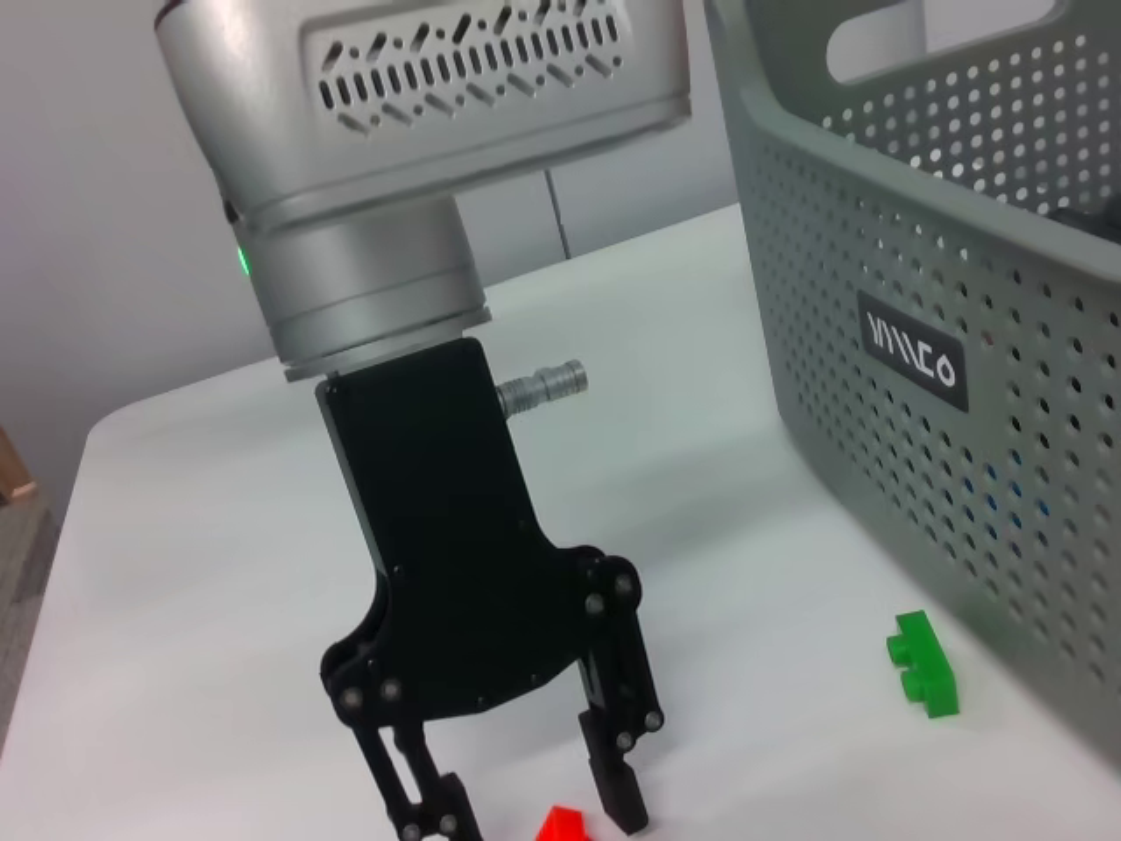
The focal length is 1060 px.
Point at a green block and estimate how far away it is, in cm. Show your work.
Pixel: (923, 666)
Opposite edges: (900, 614), (943, 717)
Size in pixels = sqrt((943 - 900)**2 + (717 - 614)**2) = 112 px
Physical size ~ 3.4 cm
Depth = focal length * physical size / size in pixels = 1060 * 3.4 / 112 = 32.2 cm
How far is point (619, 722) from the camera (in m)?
0.29
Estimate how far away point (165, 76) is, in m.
0.62
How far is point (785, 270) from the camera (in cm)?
38.5
